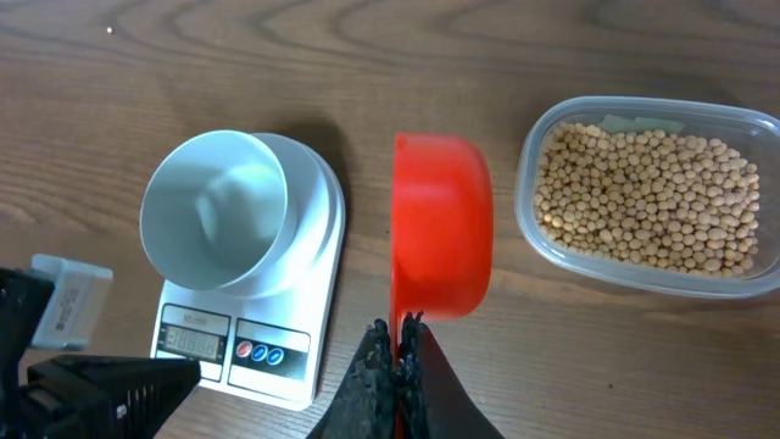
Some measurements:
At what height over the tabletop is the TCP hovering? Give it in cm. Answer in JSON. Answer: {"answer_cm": 23.3}
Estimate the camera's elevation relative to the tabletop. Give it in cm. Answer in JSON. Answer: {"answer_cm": 33.1}
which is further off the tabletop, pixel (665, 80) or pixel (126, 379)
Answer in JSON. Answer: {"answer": "pixel (126, 379)"}
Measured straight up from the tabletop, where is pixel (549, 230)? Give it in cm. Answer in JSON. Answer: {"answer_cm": 6.1}
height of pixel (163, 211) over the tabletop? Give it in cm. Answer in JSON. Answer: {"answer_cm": 7.1}
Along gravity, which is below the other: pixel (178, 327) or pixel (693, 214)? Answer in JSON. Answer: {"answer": "pixel (178, 327)"}
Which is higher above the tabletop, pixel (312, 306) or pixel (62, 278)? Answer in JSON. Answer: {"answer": "pixel (62, 278)"}
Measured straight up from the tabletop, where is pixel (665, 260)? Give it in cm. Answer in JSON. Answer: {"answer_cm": 4.9}
